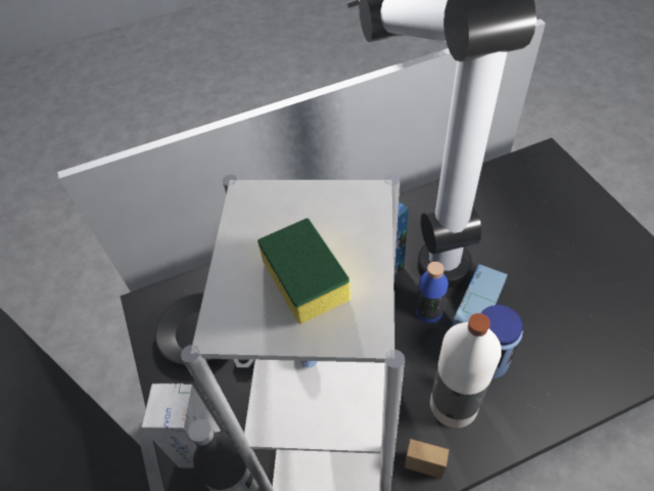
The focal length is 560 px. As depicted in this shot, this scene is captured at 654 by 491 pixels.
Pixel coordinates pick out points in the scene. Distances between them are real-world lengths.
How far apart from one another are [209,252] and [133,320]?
1.074ft

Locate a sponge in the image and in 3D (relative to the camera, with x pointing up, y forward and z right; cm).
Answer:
[305,270], at (-2.4, 53.4, -2.1)

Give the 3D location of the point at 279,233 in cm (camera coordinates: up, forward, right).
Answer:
(1.2, 56.3, -4.8)

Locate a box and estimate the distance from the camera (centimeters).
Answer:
(426, 458), 92.5 centimeters

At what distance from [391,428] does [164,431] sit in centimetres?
39.9

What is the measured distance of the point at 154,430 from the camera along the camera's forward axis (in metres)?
0.852

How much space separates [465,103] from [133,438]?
5.184 feet

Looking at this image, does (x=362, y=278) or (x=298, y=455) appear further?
(x=298, y=455)

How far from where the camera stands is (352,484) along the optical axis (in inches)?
38.03

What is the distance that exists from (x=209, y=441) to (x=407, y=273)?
62.4 centimetres

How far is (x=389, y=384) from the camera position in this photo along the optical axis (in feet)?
1.767

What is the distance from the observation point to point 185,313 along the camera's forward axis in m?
1.201

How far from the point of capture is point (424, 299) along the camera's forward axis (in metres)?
1.096

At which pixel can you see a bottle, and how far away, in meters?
(219, 460), 0.792 meters

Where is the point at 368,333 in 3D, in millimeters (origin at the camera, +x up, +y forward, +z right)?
(-84, 531, 39)

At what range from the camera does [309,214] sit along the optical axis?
626 mm

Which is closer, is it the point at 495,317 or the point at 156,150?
the point at 495,317

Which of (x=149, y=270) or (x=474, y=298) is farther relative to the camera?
(x=149, y=270)

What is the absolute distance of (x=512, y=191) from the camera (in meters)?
1.363

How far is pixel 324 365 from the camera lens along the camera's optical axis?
0.809 m
